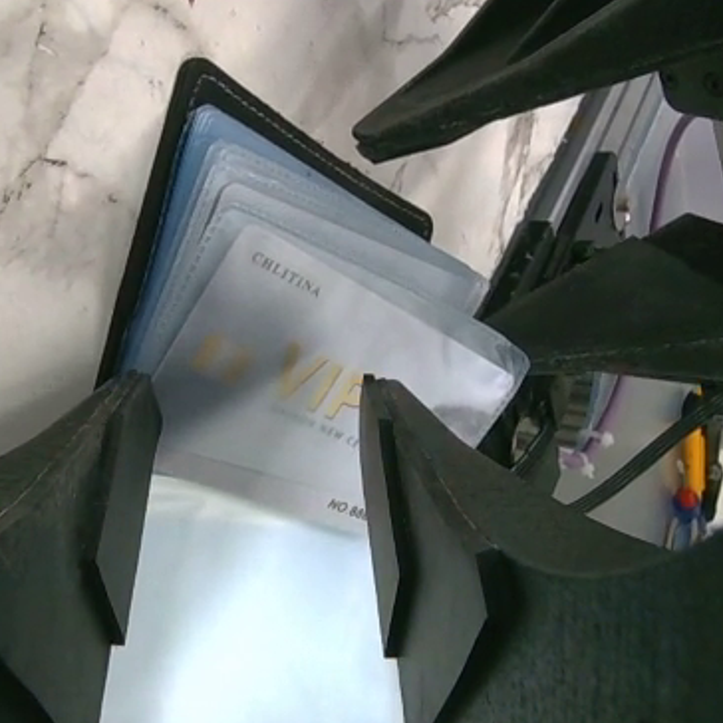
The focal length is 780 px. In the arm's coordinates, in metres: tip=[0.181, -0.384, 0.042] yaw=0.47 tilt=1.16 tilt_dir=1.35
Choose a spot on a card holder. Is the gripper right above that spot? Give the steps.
Card holder: pixel (201, 84)
Where the gripper would land: (193, 386)
Gap right in the image ≈ 0.012 m
Gap up in the image ≈ 0.063 m
Image right, in the arm's axes = (cos(yaw), sin(yaw)) = (cos(0.47), sin(0.47)) = (0.892, 0.453)
Image up, in the arm's axes = (-sin(yaw), cos(yaw)) = (-0.453, 0.892)
Move = gap right × image right + gap up × image up = 0.012 × (0.892, 0.453) + 0.063 × (-0.453, 0.892) = (-0.018, 0.062) m
Goal = tip + move = (0.181, -0.384) + (-0.018, 0.062) = (0.163, -0.322) m
Distance to move = √((-0.018)² + 0.062²) = 0.065 m
Lined up (within 0.02 m)? 0.065 ≥ 0.02, so no
